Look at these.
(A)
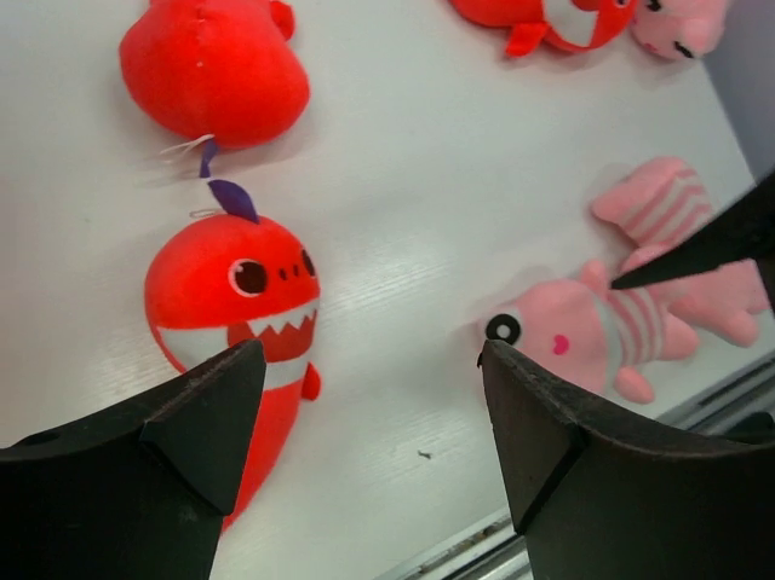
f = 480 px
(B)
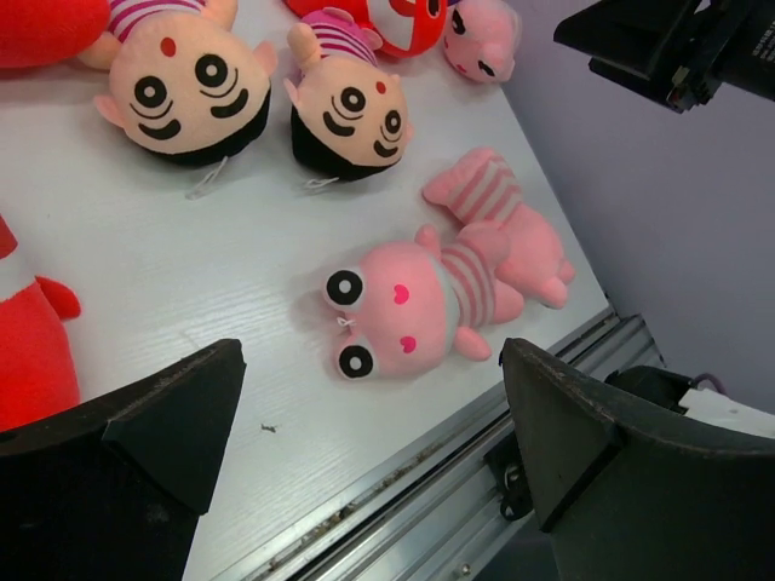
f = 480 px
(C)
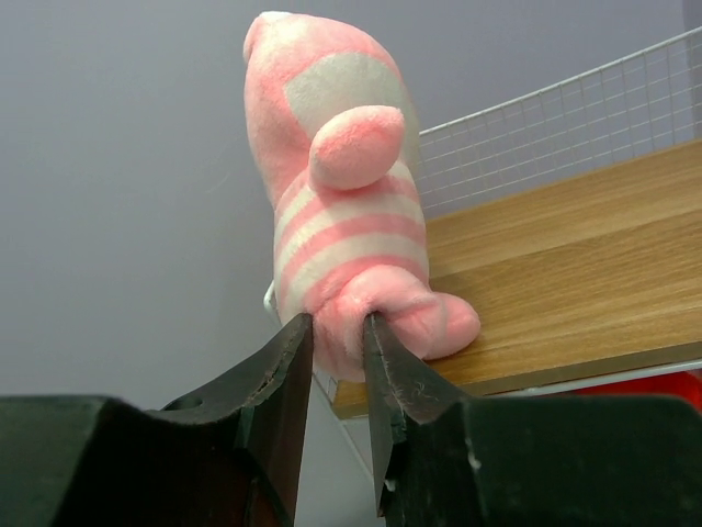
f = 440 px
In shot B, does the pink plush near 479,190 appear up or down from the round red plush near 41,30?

down

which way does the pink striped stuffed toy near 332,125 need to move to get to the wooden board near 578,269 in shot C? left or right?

right

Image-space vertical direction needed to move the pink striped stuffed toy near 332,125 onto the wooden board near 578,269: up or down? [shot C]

down

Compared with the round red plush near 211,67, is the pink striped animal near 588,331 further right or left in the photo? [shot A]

right

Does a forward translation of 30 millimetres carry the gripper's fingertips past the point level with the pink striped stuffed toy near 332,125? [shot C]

no

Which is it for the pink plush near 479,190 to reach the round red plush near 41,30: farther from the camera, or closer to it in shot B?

closer

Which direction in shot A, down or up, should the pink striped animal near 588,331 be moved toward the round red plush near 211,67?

up

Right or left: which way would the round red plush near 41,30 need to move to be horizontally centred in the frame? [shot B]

right

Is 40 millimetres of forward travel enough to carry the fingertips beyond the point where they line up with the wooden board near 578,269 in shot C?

no

